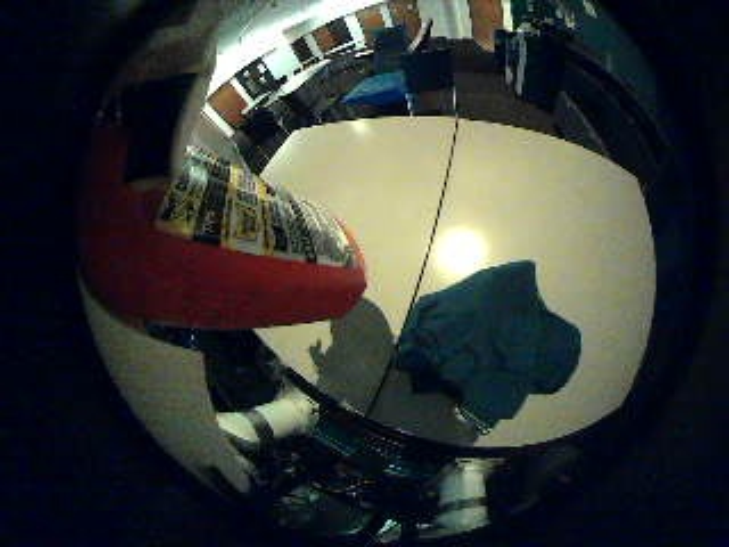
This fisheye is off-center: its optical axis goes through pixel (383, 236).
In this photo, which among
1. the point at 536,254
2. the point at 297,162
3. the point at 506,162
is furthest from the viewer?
the point at 297,162

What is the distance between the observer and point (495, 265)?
0.287 m

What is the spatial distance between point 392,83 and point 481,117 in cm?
112.9

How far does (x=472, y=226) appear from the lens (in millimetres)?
332

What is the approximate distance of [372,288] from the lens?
0.330 metres

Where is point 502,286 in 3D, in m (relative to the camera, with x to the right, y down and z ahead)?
(0.174, 0.083, 0.217)

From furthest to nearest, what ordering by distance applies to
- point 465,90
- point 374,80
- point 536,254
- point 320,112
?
point 465,90 > point 320,112 > point 374,80 > point 536,254

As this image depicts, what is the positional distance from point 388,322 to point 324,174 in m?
0.477

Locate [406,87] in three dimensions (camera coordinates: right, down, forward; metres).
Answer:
(0.174, -1.195, 1.165)

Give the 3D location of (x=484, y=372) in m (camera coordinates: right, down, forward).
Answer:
(0.146, 0.212, 0.183)

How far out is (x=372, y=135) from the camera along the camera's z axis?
0.555 meters

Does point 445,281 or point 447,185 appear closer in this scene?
point 445,281

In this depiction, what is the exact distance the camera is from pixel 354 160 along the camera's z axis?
20.42 inches

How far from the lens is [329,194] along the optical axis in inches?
18.97

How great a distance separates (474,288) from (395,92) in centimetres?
168.5

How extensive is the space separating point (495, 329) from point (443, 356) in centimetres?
8.7

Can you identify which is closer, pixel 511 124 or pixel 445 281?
pixel 445 281

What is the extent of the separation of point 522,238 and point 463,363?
0.263 meters

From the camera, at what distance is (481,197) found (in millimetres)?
354

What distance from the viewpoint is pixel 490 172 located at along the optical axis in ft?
1.233

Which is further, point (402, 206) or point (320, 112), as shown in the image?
point (320, 112)

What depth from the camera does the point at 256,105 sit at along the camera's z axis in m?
2.571

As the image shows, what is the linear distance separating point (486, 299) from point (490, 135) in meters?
0.478
